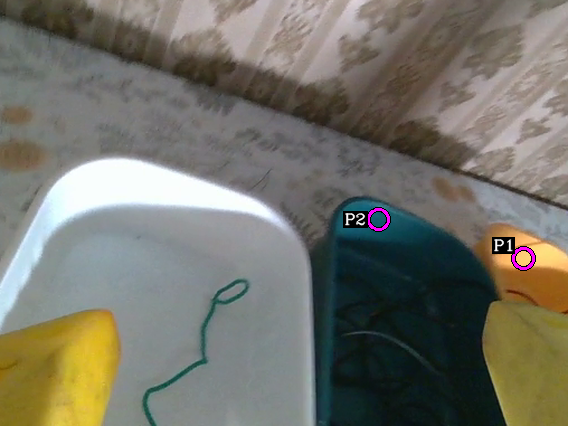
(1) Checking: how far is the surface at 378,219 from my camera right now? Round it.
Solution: 37 cm
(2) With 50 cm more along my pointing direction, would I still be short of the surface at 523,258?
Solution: nope
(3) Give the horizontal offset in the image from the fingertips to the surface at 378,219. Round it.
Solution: 7 cm right
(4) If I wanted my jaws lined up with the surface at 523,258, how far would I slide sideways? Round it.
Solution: 24 cm right
